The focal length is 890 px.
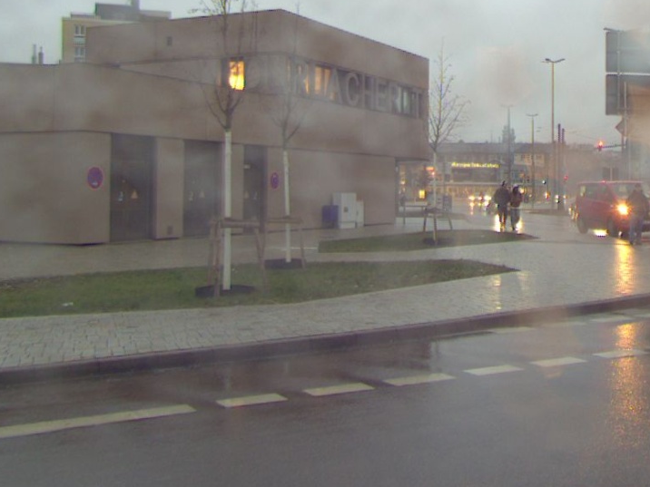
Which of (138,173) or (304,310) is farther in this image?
(138,173)

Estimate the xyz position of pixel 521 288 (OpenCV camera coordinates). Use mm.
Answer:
(2649, 594, 11936)

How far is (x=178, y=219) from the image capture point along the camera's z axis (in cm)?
2700

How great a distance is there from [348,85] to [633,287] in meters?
25.3

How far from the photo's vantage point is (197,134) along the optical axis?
1101 inches

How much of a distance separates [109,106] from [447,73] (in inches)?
374

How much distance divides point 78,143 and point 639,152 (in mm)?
15504

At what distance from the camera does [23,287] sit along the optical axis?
1616 centimetres

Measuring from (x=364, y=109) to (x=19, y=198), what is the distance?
1643 centimetres

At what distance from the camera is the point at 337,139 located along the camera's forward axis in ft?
115

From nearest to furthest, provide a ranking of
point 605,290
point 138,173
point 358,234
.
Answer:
point 605,290 → point 138,173 → point 358,234

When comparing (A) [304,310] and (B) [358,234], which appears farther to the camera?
(B) [358,234]

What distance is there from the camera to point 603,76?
25.1 metres

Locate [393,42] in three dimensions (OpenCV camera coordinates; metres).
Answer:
(3.02, -8.53, 38.86)

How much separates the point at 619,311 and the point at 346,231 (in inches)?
726

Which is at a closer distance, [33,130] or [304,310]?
[304,310]

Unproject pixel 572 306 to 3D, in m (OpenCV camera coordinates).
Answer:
(3.06, 0.76, 10.88)

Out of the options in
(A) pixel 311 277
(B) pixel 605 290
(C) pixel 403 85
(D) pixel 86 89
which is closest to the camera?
(B) pixel 605 290

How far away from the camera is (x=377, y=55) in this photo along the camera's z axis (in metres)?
37.7

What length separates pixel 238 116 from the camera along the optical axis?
96.4ft

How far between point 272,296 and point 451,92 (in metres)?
15.2

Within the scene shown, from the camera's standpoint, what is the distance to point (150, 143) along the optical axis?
26016 mm

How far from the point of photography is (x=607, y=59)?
2511 centimetres
